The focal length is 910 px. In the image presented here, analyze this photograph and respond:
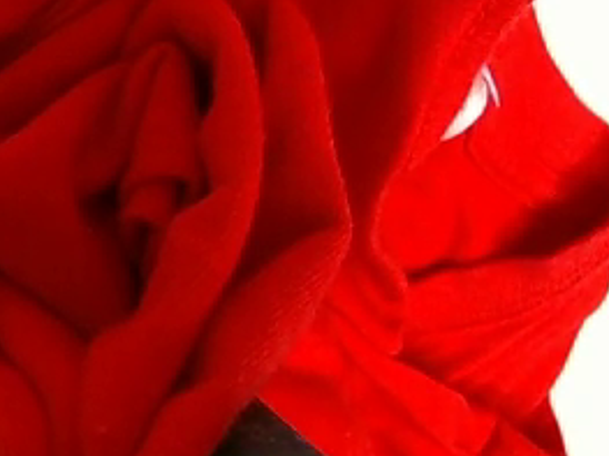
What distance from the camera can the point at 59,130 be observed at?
0.385 ft

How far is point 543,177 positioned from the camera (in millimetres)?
220

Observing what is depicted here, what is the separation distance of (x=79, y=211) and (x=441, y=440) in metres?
0.15

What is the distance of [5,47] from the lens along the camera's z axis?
12.5cm

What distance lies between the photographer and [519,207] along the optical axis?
0.22 metres

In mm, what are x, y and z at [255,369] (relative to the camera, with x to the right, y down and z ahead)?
(-6, 16, 100)

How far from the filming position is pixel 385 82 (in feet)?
0.51

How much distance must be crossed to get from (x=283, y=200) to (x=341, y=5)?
4.5 centimetres

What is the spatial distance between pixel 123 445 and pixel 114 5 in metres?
0.07

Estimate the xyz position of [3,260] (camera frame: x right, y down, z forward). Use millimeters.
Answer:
(-39, 4, 114)

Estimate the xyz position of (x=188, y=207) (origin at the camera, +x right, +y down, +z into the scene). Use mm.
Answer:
(-15, -3, 117)

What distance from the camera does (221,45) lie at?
12.5 cm

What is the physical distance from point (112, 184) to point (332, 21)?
0.05 m

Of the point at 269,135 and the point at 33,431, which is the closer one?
the point at 33,431

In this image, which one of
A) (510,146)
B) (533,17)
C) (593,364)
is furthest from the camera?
(593,364)

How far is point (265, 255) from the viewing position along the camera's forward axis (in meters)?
0.12

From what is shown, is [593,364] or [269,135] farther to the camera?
[593,364]

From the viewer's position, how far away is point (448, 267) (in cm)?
21.9

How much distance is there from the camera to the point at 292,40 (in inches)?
5.25

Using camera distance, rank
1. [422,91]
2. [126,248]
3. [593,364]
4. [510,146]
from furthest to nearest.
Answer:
[593,364] > [510,146] > [422,91] > [126,248]

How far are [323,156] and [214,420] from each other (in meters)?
0.04

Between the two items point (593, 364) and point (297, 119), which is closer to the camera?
point (297, 119)

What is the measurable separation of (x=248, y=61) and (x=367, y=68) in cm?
3.4
